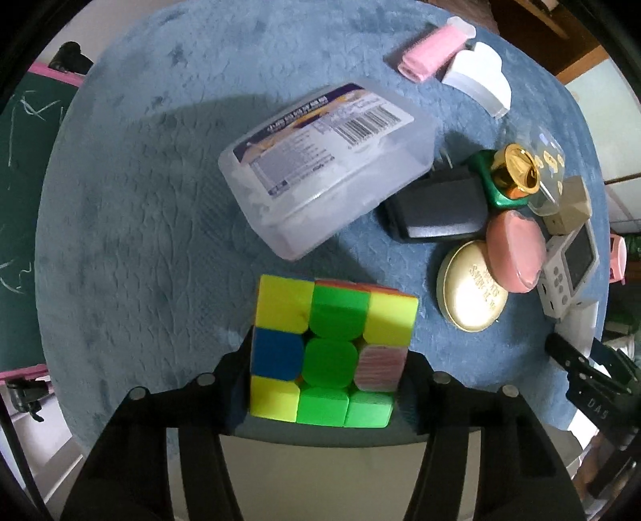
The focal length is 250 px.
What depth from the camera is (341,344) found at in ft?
0.256

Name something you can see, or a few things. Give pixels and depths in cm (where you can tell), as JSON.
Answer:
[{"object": "cream round tin", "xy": [473, 297], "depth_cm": 11.6}, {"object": "round blue cloth-covered table", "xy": [140, 241], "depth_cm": 11.3}, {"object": "pink case", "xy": [515, 251], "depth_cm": 10.3}, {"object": "stickerless puzzle cube", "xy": [329, 353], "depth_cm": 7.8}, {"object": "black adapter", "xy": [437, 209], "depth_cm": 11.0}, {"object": "pink brush", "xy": [433, 56]}]

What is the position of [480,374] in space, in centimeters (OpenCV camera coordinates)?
(10.4, 6.9, 12.6)

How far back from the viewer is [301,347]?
0.257 feet

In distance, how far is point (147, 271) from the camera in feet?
0.375

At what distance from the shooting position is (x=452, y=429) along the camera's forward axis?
0.166 ft

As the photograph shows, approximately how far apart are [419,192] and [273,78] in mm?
108

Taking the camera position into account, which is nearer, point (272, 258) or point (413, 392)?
point (413, 392)

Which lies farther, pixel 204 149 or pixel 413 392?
pixel 204 149

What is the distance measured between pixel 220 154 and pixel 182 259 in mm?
57

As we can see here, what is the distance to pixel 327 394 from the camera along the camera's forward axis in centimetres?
7.9

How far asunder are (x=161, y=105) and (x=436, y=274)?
201 millimetres

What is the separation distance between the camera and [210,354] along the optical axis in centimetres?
11.8

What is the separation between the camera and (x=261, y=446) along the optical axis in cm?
12.0

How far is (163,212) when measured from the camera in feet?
0.372

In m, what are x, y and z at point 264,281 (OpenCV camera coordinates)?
(-0.018, 0.004, 0.078)

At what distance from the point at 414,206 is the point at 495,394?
8.9 cm
